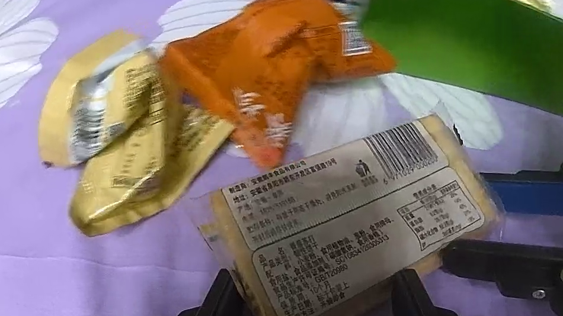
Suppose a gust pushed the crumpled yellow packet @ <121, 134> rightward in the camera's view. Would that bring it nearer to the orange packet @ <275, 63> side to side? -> Yes.
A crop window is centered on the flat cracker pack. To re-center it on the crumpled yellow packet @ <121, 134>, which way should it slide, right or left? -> Left.
